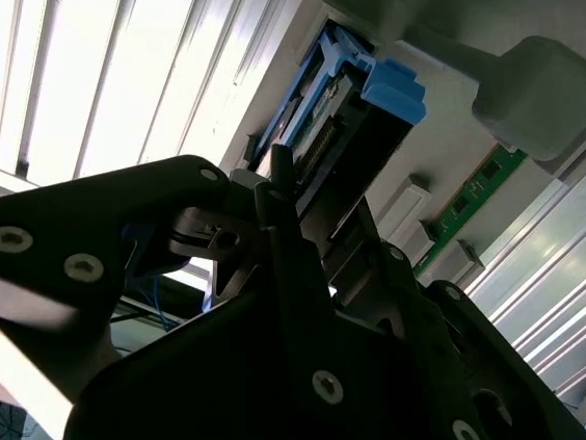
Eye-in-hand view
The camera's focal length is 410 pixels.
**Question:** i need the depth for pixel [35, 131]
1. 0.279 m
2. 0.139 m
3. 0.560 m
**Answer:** 1

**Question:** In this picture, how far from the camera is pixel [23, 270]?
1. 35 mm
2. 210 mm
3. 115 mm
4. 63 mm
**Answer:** 4

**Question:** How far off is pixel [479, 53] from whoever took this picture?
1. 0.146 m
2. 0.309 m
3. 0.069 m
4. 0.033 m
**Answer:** 1

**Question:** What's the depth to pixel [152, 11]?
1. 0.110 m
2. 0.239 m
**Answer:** 2

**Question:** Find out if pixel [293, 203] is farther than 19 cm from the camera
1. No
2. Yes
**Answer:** 1

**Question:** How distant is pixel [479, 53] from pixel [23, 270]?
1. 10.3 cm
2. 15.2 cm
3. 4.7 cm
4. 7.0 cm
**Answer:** 2

